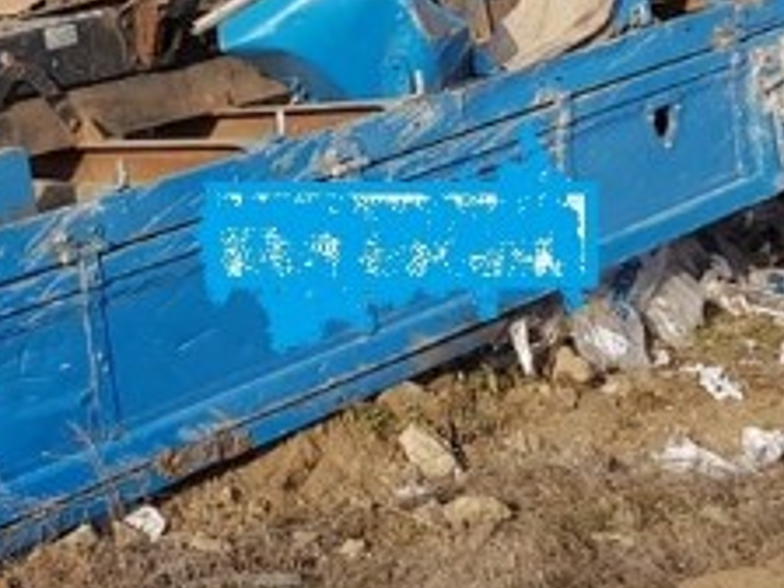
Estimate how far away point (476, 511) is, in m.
4.652
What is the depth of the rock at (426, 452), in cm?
498.4
